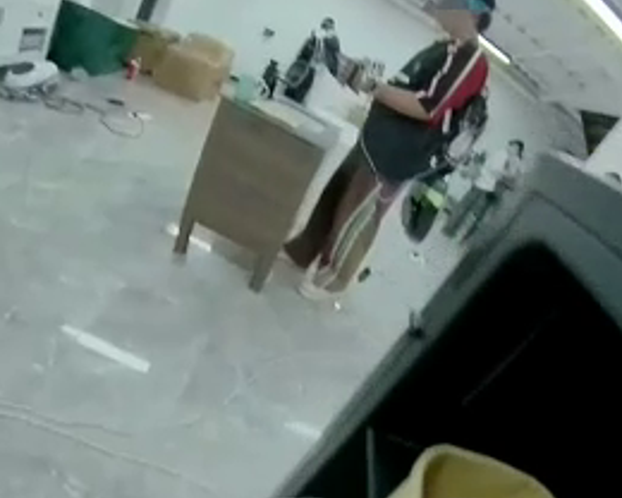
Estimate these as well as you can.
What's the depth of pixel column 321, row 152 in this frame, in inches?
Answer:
around 59.1 inches
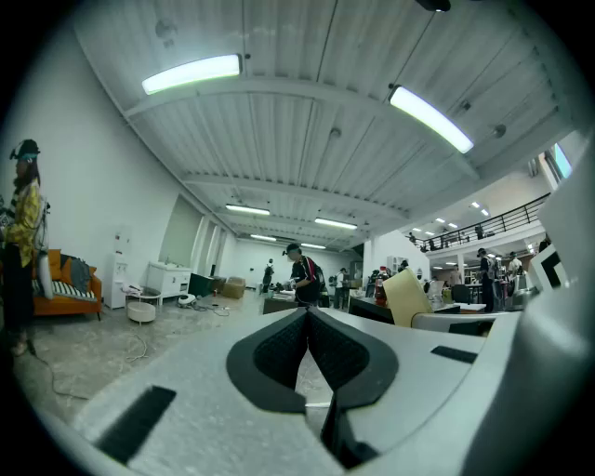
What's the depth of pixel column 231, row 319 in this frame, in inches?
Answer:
around 98.3 inches
